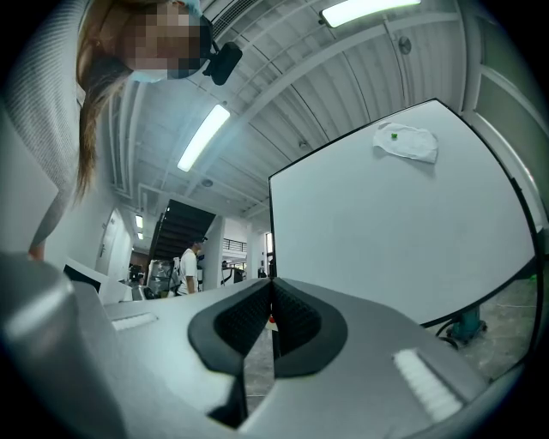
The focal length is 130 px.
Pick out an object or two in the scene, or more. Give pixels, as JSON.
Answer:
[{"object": "white cloth", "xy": [408, 141]}]

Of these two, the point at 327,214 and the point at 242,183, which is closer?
the point at 327,214

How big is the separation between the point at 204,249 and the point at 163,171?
2201 mm

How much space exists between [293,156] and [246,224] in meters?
2.14

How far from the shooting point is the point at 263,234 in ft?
11.43

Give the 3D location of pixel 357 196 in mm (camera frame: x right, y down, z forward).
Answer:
(325, -74, 446)

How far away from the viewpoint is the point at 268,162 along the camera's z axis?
2010 mm

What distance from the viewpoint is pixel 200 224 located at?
10.183 feet

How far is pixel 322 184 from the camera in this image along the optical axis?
558mm

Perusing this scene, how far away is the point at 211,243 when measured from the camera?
120.76 inches

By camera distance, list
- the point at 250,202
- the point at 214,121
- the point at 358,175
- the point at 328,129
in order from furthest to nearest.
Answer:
1. the point at 250,202
2. the point at 328,129
3. the point at 214,121
4. the point at 358,175

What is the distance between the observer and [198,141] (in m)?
1.22

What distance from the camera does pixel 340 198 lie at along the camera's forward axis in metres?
0.49

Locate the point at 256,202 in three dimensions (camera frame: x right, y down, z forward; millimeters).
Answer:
(-409, -314, 3084)

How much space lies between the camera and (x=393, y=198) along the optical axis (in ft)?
1.17

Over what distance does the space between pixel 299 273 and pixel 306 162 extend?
552 millimetres

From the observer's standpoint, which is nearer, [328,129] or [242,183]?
[328,129]

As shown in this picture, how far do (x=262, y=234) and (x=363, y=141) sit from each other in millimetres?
3185
